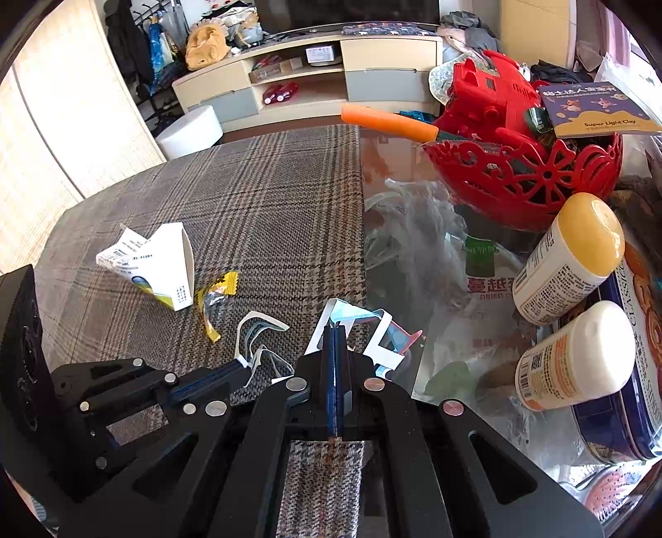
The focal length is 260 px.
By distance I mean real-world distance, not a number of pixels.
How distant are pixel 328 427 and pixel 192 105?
1.686 m

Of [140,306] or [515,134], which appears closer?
[515,134]

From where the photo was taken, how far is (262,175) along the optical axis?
0.289 metres

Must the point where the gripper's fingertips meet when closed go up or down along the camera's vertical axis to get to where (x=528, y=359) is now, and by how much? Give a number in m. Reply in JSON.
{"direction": "down", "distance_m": 0.022}

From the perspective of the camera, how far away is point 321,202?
24.4 cm

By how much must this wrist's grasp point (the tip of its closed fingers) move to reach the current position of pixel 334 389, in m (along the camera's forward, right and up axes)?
(-0.049, 0.000, -0.003)

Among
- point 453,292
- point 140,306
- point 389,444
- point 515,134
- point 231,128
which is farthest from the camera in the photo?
point 231,128

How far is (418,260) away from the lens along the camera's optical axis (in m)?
0.302

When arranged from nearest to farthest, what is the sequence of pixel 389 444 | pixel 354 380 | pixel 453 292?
1. pixel 389 444
2. pixel 354 380
3. pixel 453 292

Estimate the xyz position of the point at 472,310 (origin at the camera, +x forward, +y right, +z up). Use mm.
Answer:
(254, 161, -43)

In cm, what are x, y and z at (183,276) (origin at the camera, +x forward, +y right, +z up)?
(19.0, -12.4, -0.4)

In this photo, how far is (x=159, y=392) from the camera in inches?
3.46

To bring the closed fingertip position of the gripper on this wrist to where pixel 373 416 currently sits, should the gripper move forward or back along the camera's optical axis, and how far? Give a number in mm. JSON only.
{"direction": "back", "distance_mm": 60}

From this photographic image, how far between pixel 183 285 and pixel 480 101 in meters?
0.301

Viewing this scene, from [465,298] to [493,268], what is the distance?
0.205ft

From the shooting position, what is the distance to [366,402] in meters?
0.075

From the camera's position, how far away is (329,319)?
13.7 cm

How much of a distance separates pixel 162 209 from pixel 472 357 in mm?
427

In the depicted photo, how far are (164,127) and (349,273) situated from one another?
2146 mm

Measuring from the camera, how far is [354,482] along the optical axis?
0.112m

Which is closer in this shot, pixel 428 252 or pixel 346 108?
pixel 346 108

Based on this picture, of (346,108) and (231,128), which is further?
(231,128)

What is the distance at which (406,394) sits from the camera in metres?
0.072

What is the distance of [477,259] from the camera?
296 millimetres

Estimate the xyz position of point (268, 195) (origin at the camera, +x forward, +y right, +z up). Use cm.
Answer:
(26.4, -6.7, 8.4)

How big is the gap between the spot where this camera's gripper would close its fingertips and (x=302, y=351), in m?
0.047

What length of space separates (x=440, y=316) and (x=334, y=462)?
19.5 centimetres
